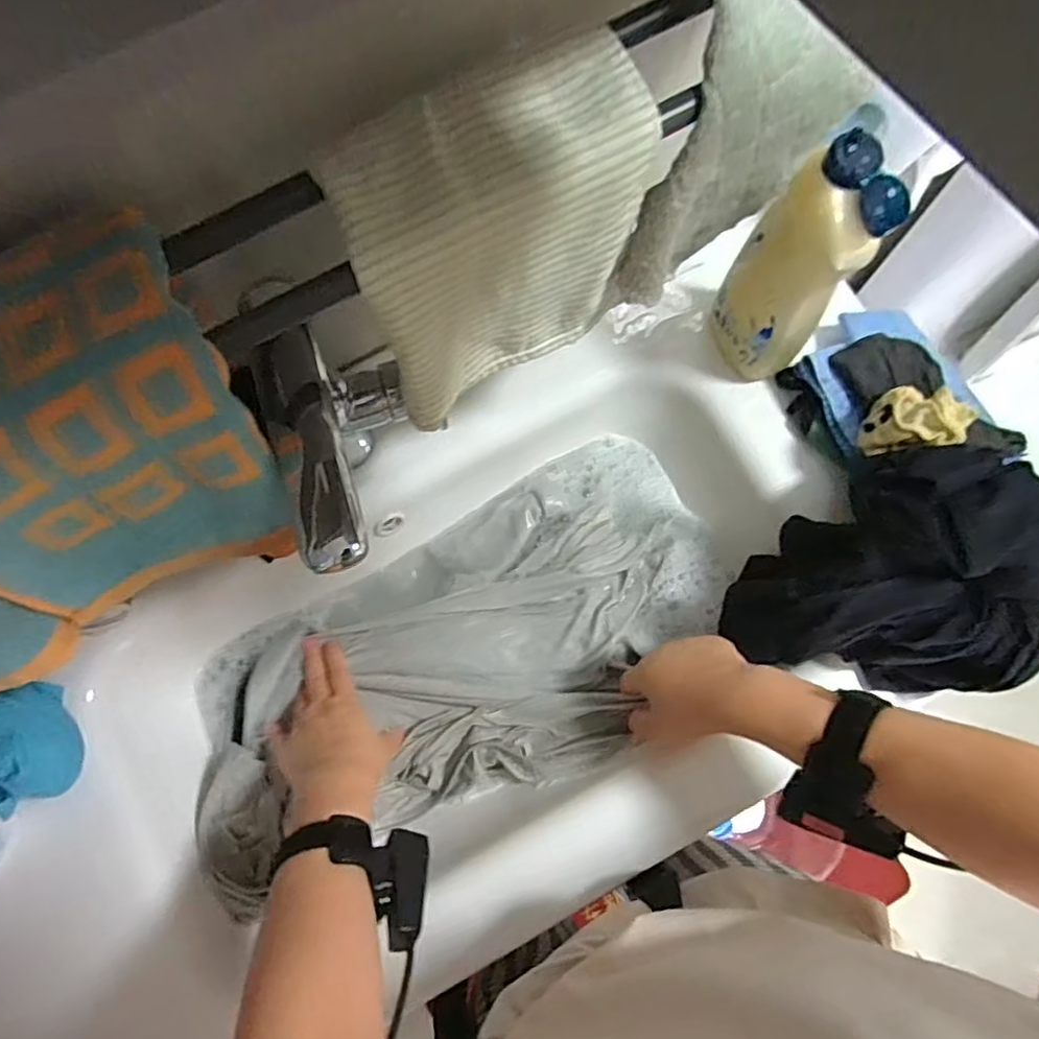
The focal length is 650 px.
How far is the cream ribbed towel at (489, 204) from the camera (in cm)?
37.1
